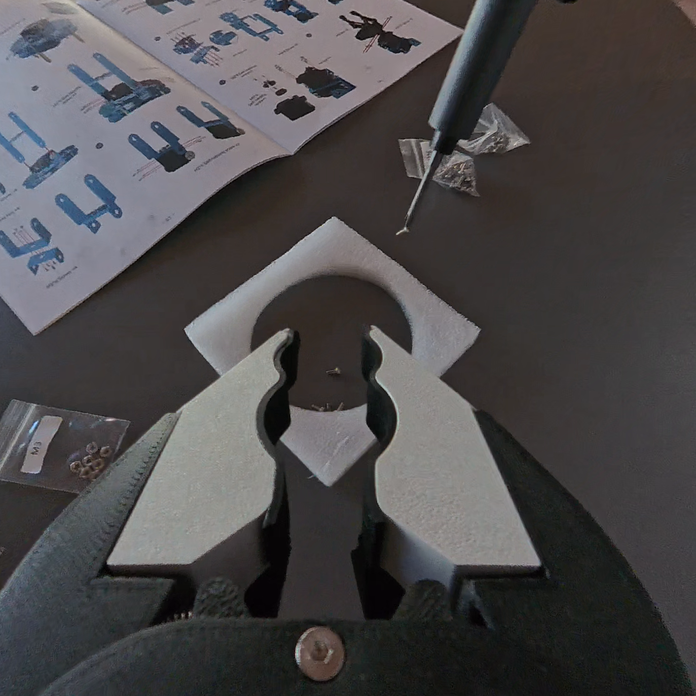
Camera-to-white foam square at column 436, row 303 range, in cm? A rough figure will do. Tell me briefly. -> Approximately 23 cm.
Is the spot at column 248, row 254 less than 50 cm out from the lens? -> yes
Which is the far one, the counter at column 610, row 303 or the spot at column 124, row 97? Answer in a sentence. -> The spot at column 124, row 97 is the more distant one.
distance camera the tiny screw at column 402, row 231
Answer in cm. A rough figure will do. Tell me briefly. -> 27 cm from the camera.
